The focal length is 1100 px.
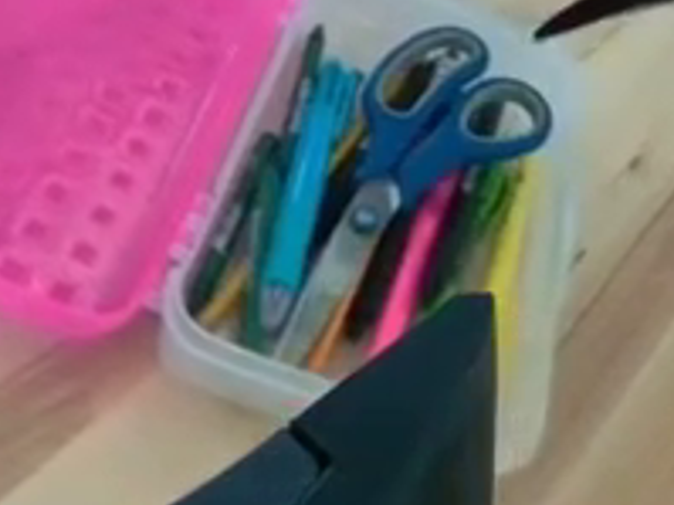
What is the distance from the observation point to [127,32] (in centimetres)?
45.0

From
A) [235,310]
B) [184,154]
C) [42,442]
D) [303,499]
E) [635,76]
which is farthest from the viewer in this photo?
[635,76]

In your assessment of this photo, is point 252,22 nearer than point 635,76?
Yes

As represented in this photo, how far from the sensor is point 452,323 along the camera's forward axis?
9.7 centimetres

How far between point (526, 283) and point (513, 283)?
0.016 m

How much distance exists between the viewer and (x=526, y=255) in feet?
1.502

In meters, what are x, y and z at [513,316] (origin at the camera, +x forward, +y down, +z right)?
(0.431, 0.025, 0.070)

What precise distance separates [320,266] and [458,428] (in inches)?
12.70

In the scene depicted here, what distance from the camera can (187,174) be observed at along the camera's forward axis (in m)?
0.422

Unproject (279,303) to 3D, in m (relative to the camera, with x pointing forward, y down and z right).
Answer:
(0.381, 0.016, -0.018)

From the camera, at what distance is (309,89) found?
0.455 meters

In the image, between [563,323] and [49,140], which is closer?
[49,140]

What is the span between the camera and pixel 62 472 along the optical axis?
0.351 meters

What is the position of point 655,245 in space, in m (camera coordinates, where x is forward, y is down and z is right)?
(0.493, -0.003, 0.147)

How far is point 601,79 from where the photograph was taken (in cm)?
54.9

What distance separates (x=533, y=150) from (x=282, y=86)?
0.107m

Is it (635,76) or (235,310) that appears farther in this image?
(635,76)

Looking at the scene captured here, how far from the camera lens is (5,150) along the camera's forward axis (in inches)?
15.79

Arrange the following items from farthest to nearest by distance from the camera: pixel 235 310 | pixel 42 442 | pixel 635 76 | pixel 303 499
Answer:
pixel 635 76
pixel 235 310
pixel 42 442
pixel 303 499

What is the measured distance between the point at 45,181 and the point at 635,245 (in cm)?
25.2

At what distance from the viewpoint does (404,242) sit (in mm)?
424

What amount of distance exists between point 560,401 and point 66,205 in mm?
196

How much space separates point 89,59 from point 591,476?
0.248 metres
